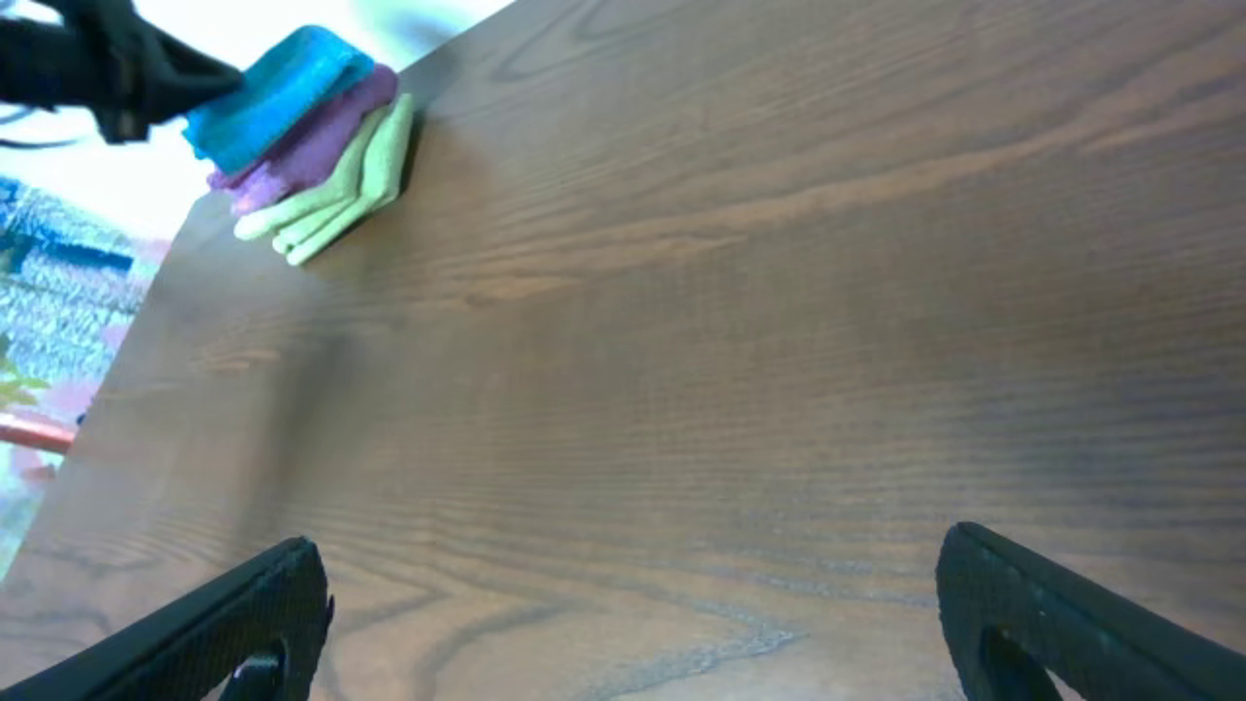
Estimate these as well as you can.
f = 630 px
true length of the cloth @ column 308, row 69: 16 cm
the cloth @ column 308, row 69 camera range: 52 cm
